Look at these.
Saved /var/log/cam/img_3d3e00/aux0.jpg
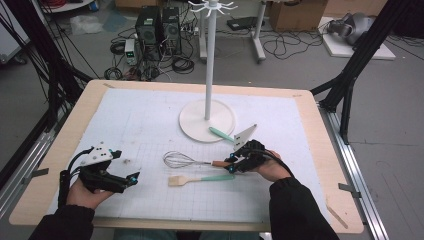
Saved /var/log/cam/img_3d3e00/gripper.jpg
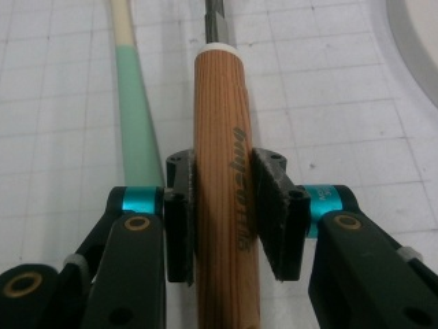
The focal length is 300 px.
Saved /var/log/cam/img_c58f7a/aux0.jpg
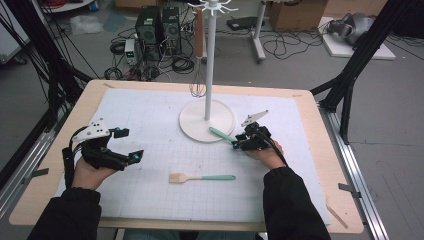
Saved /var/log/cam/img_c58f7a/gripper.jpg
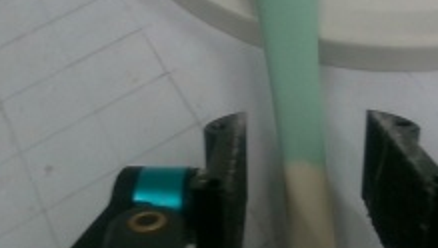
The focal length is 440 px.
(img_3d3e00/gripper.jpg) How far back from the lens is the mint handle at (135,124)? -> about 13.0 cm
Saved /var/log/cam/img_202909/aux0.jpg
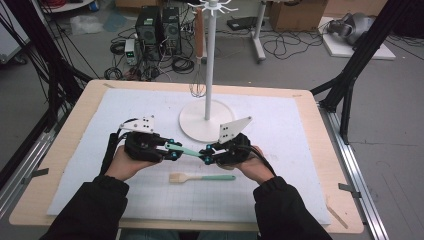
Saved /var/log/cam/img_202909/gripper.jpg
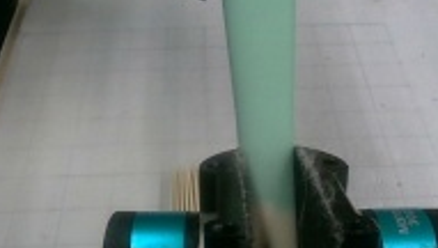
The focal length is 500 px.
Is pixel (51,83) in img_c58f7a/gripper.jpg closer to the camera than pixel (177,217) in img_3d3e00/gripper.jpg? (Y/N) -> N
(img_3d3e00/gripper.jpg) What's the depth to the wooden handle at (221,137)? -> about 9.0 cm
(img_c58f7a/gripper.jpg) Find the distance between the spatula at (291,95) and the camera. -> about 10.5 cm
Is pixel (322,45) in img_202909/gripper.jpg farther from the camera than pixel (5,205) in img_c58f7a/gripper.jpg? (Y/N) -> Y
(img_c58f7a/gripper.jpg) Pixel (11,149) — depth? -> about 13.1 cm
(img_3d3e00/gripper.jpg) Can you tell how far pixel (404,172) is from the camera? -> about 12.9 cm
